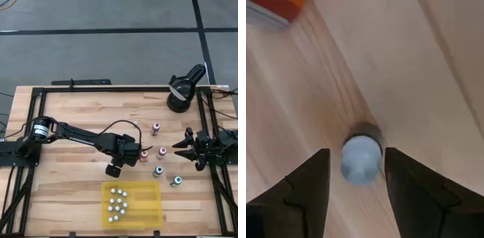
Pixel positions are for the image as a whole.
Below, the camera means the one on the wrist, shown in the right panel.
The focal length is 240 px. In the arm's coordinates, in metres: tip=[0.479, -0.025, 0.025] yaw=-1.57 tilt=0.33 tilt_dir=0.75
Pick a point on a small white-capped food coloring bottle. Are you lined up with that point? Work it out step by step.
Small white-capped food coloring bottle: at (362, 158)
Spot straight below the gripper: (359, 159)
Offset right in the picture ≈ 0.003 m
Offset up in the picture ≈ 0.004 m
Picture right, in the arm's axes = (cos(yaw), sin(yaw)) = (cos(-1.57), sin(-1.57)) = (0.001, -1.000)
Picture up, in the arm's axes = (-sin(yaw), cos(yaw)) = (1.000, 0.001)
Move = offset right × picture right + offset up × picture up = 0.003 × (0.001, -1.000) + 0.004 × (1.000, 0.001) = (0.004, -0.003) m
Target = tip + move = (0.479, -0.025) + (0.004, -0.003) = (0.483, -0.028) m
Distance to move = √(0.004² + (-0.003)²) = 0.005 m
Lined up (within 0.02 m)? 0.005 < 0.02, so yes
